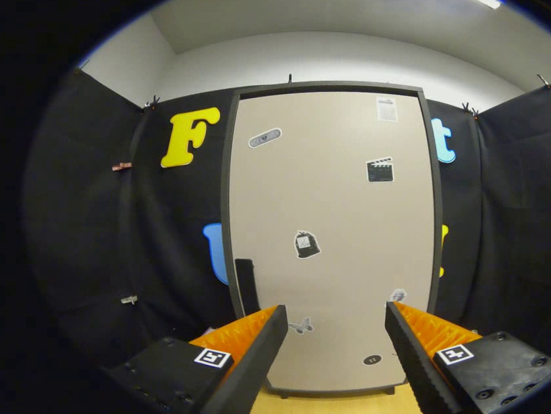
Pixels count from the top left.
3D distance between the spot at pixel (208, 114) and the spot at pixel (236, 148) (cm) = 66.5
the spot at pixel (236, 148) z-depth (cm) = 34.8
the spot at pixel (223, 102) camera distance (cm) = 84.6
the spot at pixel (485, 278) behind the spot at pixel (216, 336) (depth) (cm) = 49.4
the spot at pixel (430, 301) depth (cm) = 25.7
